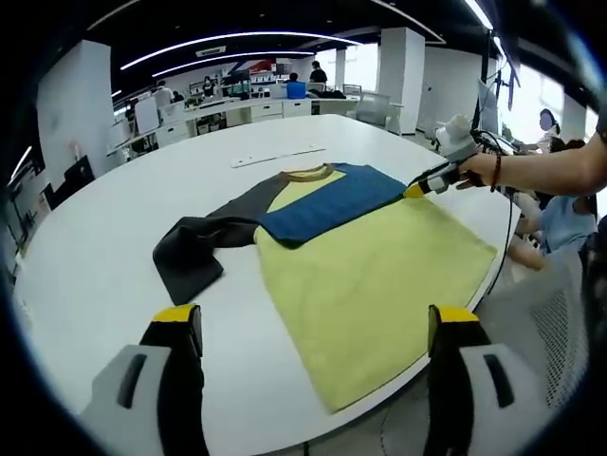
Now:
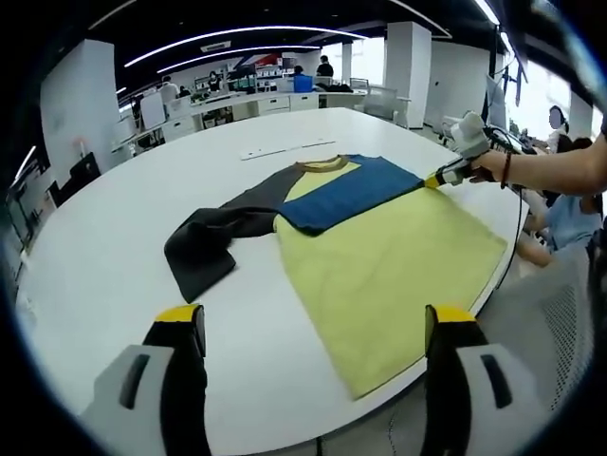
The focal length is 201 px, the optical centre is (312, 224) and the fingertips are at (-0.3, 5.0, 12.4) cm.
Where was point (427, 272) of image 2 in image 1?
[412, 281]
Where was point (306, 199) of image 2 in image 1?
[288, 210]
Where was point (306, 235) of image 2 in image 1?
[286, 247]
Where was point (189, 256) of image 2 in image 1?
[178, 260]
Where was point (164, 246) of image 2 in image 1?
[153, 251]
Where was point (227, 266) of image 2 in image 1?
[215, 272]
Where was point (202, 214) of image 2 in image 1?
[187, 222]
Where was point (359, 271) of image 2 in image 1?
[340, 283]
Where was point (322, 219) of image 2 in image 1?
[302, 231]
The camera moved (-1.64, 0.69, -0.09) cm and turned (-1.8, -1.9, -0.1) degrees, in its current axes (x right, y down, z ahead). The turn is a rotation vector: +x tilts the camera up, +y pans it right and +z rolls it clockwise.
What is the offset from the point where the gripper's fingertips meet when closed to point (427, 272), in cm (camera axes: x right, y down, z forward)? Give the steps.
In image 1: (412, 281)
Lens distortion: too large to triangulate
Estimated depth ≈ 23.3 cm
Right of the camera ≈ 15.4 cm
Down from the camera ≈ 6.4 cm
From the fingertips = (right, down, depth) - fingertips = (15.4, 6.4, 23.3) - (-0.3, 5.0, 12.4) = (15.7, 1.4, 10.9) cm
Between the fingers? no
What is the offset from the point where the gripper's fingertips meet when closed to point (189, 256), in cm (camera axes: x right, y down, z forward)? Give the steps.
In image 1: (178, 260)
Lens distortion: too large to triangulate
Estimated depth ≈ 24.7 cm
Right of the camera ≈ -17.7 cm
Down from the camera ≈ 4.5 cm
From the fingertips = (right, down, depth) - fingertips = (-17.7, 4.5, 24.7) - (-0.3, 5.0, 12.4) = (-17.4, -0.5, 12.3) cm
Between the fingers? no
